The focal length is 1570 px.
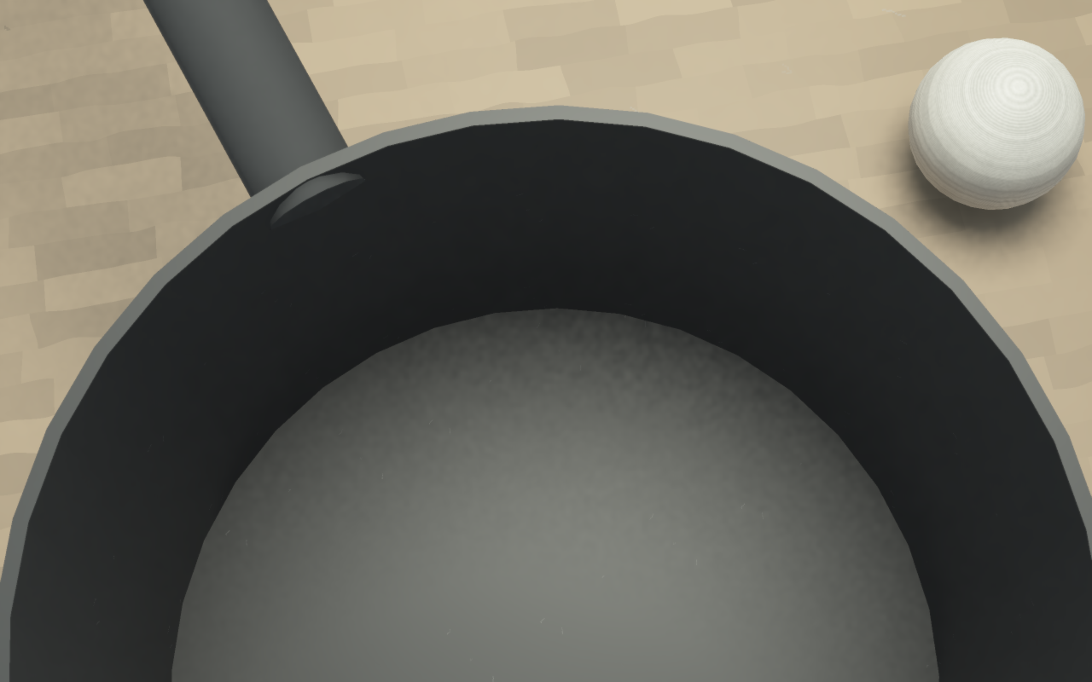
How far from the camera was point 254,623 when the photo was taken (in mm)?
390

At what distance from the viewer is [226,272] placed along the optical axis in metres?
0.31

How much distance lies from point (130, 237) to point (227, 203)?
0.03 m

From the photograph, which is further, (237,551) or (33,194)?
(33,194)

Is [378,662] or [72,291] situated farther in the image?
[72,291]

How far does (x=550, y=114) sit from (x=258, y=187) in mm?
59

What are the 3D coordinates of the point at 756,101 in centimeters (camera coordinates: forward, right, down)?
(43.4, 5.8, -6.6)

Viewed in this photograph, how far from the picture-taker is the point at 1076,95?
39.4 cm

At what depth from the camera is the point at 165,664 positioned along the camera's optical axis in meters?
0.38

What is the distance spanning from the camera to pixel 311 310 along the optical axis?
1.180ft

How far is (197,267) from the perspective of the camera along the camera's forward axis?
0.993 feet

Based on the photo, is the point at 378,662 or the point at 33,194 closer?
the point at 378,662

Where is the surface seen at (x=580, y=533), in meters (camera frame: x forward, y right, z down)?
(0.396, 0.009, 0.048)

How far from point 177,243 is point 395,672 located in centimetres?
12.9

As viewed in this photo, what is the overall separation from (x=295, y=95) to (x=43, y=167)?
0.490ft

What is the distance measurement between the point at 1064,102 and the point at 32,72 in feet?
0.90

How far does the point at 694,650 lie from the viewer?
38.7 cm

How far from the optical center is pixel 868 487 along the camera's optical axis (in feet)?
1.31

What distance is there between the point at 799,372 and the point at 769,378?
1.7cm

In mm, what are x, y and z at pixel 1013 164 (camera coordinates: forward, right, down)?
(389, 116, -44)

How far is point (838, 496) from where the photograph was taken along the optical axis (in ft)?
1.31
